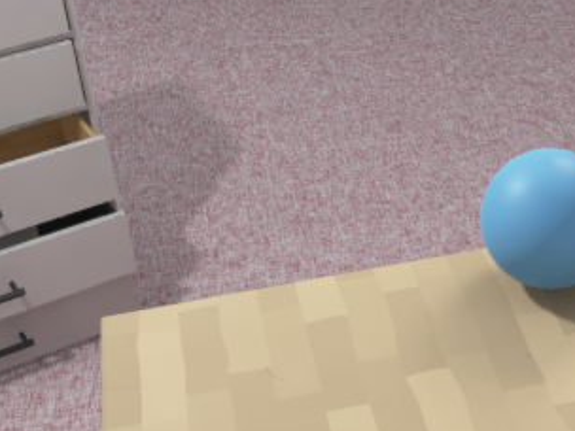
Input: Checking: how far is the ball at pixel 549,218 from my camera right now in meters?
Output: 0.55
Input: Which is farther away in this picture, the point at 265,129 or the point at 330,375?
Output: point at 265,129
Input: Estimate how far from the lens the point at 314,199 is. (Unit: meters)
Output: 2.35
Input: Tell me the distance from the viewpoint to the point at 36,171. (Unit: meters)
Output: 1.86
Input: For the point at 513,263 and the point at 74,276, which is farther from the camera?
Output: point at 74,276
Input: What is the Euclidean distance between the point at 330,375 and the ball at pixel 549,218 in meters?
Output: 0.12
